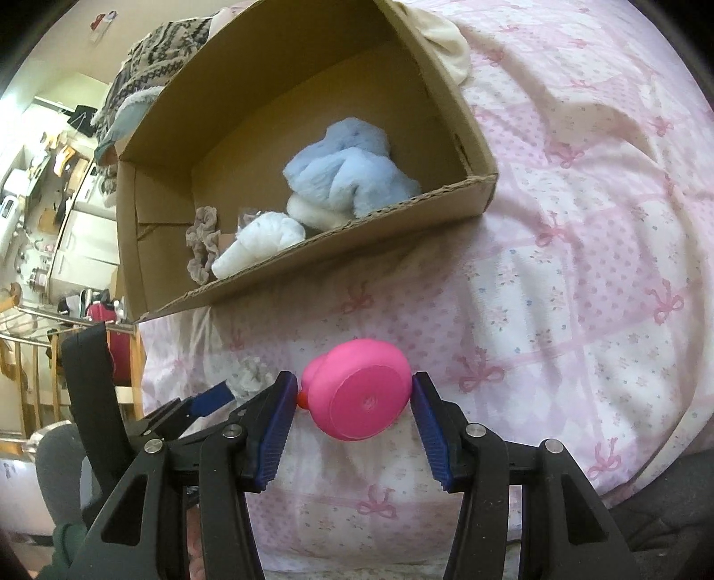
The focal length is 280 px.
the pink rubber toy real width:
45 mm
